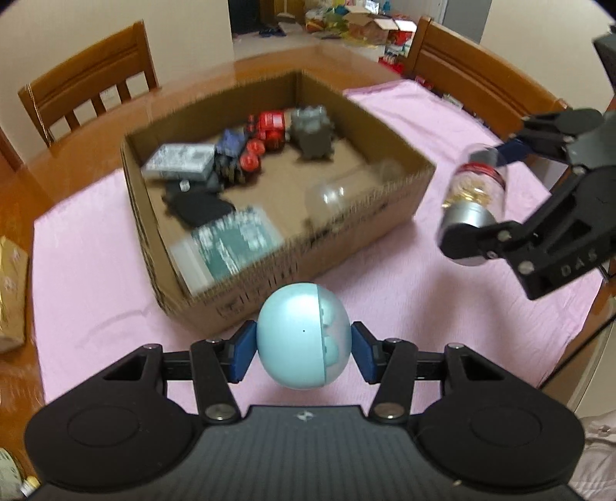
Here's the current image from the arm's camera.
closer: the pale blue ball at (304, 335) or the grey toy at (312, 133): pale blue ball
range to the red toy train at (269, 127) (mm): 303
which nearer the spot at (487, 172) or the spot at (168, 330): spot at (487, 172)
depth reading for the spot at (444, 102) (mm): 417
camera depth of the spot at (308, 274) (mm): 241
